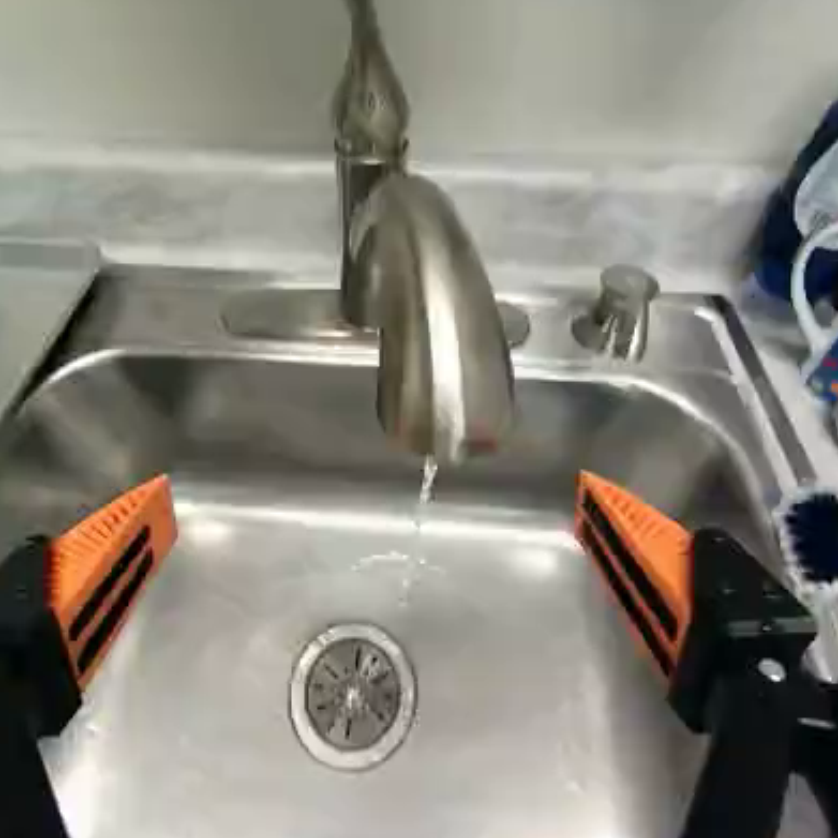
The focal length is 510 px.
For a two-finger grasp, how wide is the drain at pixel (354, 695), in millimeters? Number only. 112
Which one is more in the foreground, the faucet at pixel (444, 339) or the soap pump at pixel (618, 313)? faucet
